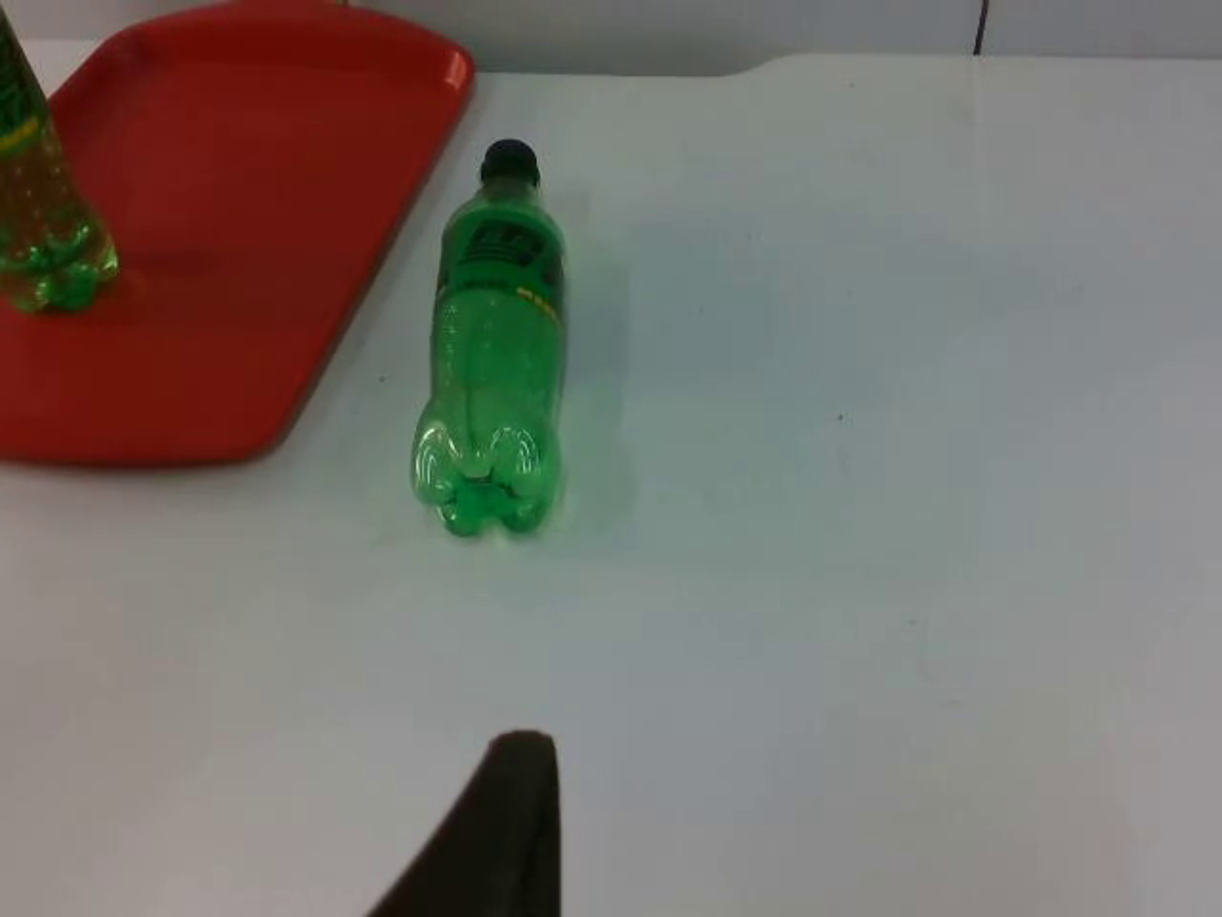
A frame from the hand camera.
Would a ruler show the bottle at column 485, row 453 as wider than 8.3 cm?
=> no
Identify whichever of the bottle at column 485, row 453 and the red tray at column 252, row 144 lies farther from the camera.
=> the red tray
